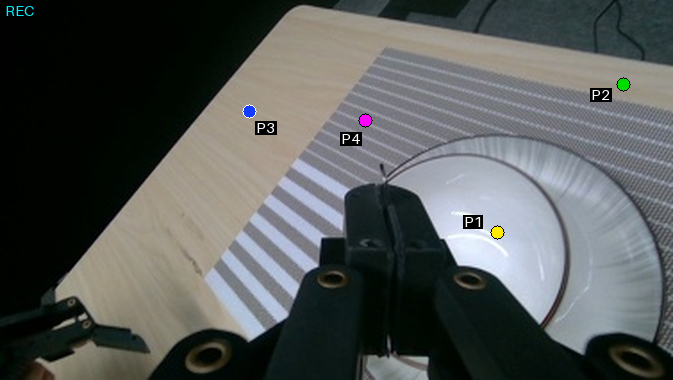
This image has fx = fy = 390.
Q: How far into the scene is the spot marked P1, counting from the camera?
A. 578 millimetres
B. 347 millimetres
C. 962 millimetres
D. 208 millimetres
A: D
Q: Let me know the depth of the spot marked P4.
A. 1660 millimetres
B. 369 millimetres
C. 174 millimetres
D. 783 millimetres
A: B
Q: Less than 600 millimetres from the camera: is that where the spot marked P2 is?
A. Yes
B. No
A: A
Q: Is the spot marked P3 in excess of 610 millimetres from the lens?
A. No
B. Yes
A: A
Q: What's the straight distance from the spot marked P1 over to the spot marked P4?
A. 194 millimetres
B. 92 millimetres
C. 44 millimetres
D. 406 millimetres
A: A
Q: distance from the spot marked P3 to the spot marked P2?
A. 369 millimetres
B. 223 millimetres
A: A
